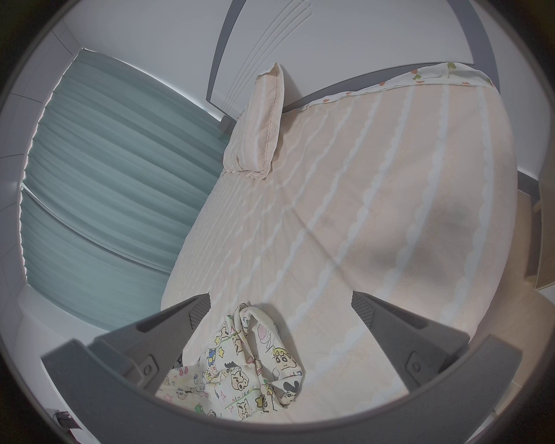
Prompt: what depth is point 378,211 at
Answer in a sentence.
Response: The estimated depth of point 378,211 from the camera is 18.1 cm.

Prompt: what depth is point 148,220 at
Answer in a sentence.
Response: The estimated depth of point 148,220 from the camera is 124.3 cm.

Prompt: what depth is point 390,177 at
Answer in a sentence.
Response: The estimated depth of point 390,177 from the camera is 18.2 cm.

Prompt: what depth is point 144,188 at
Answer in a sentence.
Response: The estimated depth of point 144,188 from the camera is 114.3 cm.

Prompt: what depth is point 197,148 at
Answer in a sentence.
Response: The estimated depth of point 197,148 from the camera is 131.1 cm.

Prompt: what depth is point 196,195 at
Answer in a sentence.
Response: The estimated depth of point 196,195 from the camera is 143.2 cm.

